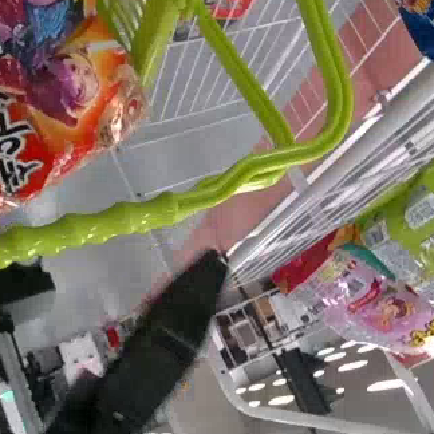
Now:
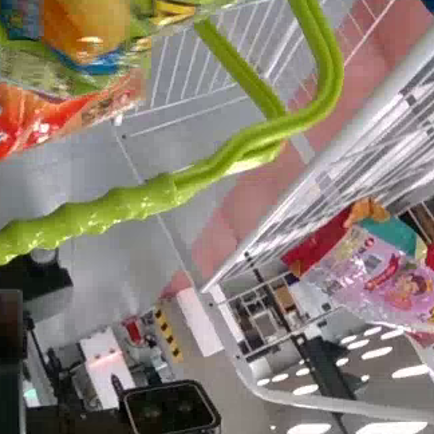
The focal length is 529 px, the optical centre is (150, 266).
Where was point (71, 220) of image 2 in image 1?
moved
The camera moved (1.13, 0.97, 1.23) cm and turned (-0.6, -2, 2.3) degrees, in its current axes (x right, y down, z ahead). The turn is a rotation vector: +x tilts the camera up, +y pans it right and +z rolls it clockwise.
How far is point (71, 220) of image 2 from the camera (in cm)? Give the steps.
In image 1: it moved, so can't triangulate
Depth by eye: about 17.2 cm
